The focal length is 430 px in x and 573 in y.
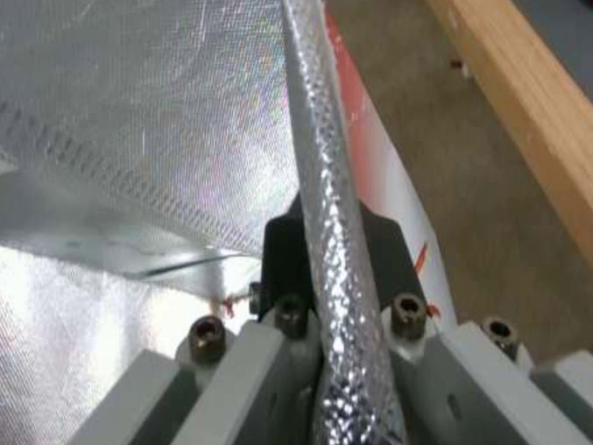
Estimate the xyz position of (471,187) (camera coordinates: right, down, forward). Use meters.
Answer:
(0.454, -0.068, 1.102)

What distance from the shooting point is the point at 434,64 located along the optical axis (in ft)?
4.306

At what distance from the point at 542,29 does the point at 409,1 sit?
1.307 meters

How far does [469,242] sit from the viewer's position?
103.4 centimetres

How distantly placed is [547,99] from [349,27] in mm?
1262

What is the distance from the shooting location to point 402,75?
130.2 cm

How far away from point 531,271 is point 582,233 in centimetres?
88.6

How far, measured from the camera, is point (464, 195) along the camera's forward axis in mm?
1093

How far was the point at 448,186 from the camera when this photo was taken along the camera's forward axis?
3.641 feet

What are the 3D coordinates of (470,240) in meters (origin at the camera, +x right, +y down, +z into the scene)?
(0.422, 0.031, 1.036)

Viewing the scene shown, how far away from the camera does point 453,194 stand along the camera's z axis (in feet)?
3.602

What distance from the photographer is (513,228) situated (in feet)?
3.424

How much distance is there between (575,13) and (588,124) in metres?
0.077

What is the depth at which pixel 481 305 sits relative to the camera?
0.963 m

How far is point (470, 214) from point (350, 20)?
0.671 m

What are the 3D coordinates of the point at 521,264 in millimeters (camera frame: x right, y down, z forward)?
(526, 73, 1001)

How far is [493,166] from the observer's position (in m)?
1.128
